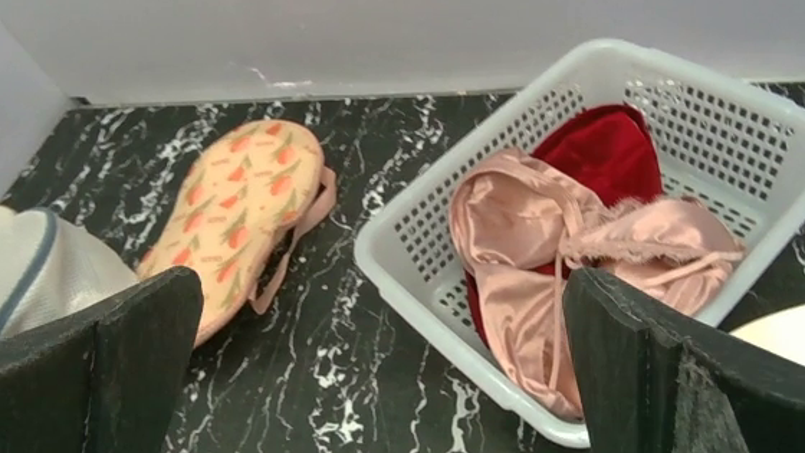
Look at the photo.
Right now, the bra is 44.2 cm from the gripper tips.
